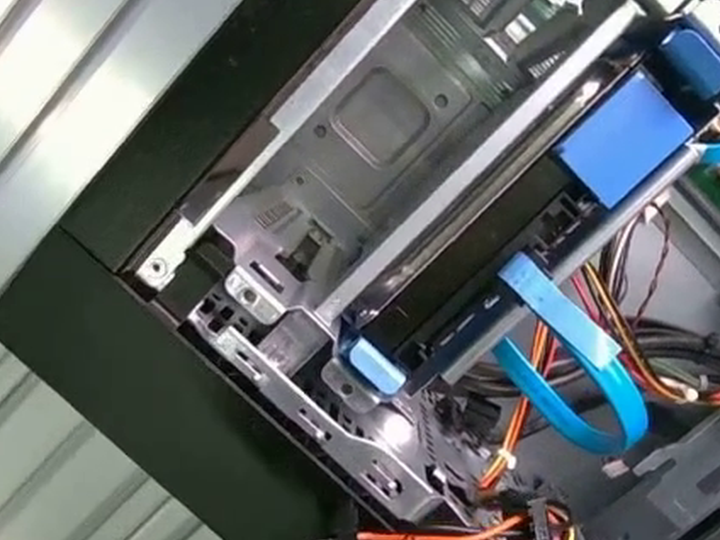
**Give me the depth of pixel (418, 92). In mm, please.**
320 mm

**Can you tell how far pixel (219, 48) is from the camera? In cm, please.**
15.0 cm

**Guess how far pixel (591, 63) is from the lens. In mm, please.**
171 mm

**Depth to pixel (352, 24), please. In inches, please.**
6.1 in

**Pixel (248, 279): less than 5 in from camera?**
no

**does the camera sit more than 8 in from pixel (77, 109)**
yes

